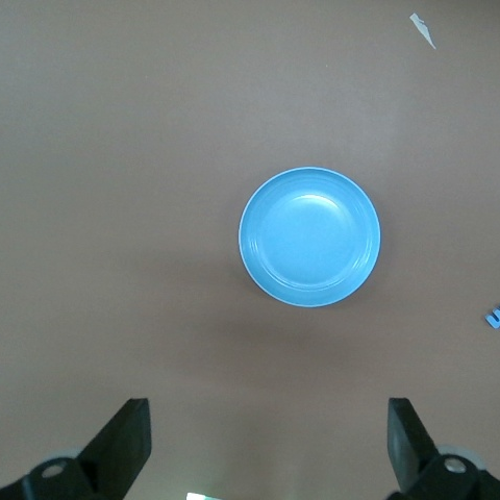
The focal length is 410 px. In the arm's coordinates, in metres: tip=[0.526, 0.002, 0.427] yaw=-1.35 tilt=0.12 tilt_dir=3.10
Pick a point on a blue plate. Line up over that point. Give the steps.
Blue plate: at (309, 229)
Spot straight below the gripper: (297, 238)
Gap right in the picture: about 0.018 m
Gap up in the picture: about 0.011 m
Picture right, in the arm's axes = (cos(yaw), sin(yaw)) = (cos(-1.35), sin(-1.35)) = (0.219, -0.976)
Picture up, in the arm's axes = (-sin(yaw), cos(yaw)) = (0.976, 0.219)
Move = gap right * picture right + gap up * picture up = 0.018 * (0.219, -0.976) + 0.011 * (0.976, 0.219) = (0.015, -0.015) m
Goal = tip + move = (0.526, 0.002) + (0.015, -0.015) = (0.541, -0.013) m
Length of the move = sqrt(0.015^2 + (-0.015)^2) = 0.021 m
Lined up to begin with (within 0.02 m)? 0.021 >= 0.02, so no
